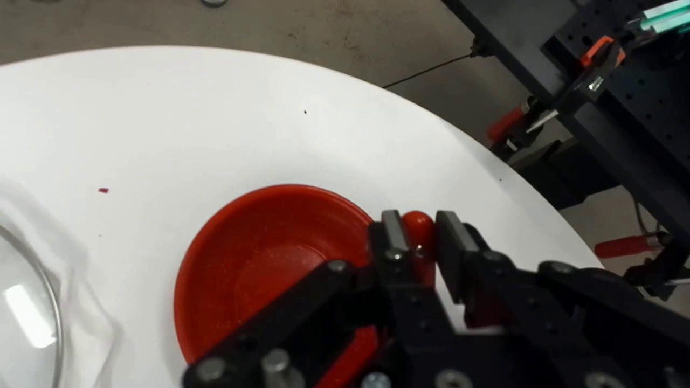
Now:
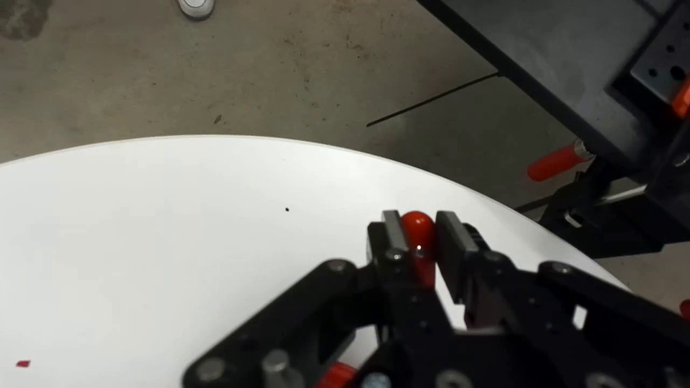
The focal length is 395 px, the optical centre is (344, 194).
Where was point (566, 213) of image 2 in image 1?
[507, 140]
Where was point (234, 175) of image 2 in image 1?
[269, 86]
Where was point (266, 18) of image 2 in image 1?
[274, 12]
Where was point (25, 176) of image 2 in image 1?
[116, 64]
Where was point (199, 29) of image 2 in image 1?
[212, 15]
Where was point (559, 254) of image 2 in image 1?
[502, 172]
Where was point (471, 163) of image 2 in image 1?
hidden
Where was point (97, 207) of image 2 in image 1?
[167, 93]
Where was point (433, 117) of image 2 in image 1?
hidden
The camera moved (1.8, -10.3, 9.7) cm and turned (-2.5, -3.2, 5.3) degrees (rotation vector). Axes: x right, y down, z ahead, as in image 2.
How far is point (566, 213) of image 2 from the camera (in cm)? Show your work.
Match in image 1: (507, 140)
Lens distortion: small
Corrected for the turn = (507, 140) rotated by (2.5, 3.2, -5.3) degrees = (528, 104)
Shift in y = 104 - 213 = -109 px
Pixels from centre = 104 - 194 = -90 px
Depth = (focal length * move down - pixels from centre * move ahead) / shift = (395 * (-10.3) - (-90) * 9.7) / (-109) = (-4068.5 - (-873)) / (-109) = -3195.5 / (-109) = 29.3 cm
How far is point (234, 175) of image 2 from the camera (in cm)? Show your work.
Match in image 1: (269, 86)
Lens distortion: small
Corrected for the turn = (269, 86) rotated by (2.5, 3.2, -5.3) degrees = (280, 75)
Shift in y = 75 - 175 = -100 px
Pixels from centre = 75 - 194 = -119 px
Depth = (focal length * move down - pixels from centre * move ahead) / shift = (395 * (-10.3) - (-119) * 9.7) / (-100) = (-4068.5 - (-1154.3)) / (-100) = -2914.2 / (-100) = 29.1 cm
